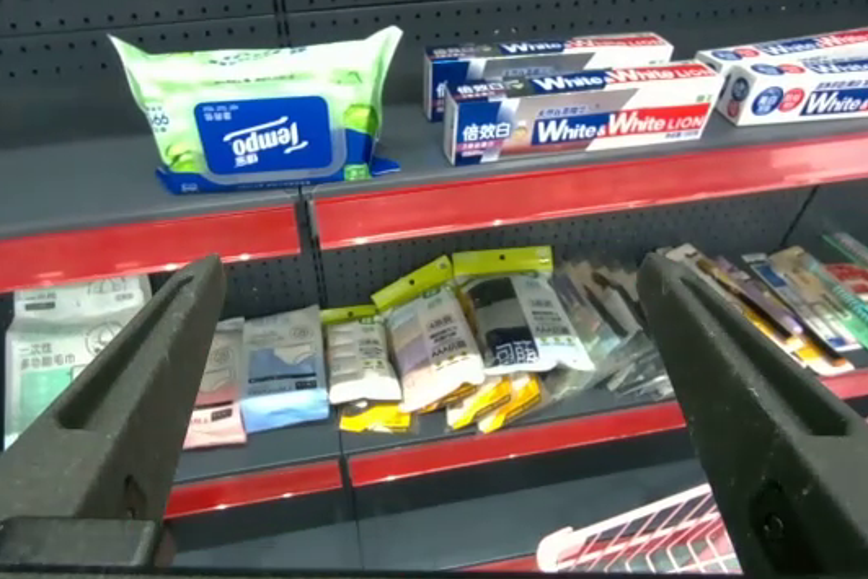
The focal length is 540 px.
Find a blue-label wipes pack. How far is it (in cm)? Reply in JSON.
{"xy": [470, 62], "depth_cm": 48.4}
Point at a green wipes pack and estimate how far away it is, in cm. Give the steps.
Position in the image: (263, 114)
Opposite edges: (147, 115), (380, 106)
Size in the image = sqrt((380 - 147)^2 + (115 - 106)^2) = 233 px
True size: about 17.0 cm
Distance = focal length * true size / size in the image = 540 * 17.0 / 233 = 39.4 cm
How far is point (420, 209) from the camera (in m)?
0.438
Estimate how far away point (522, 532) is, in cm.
100.1
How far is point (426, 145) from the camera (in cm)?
47.8
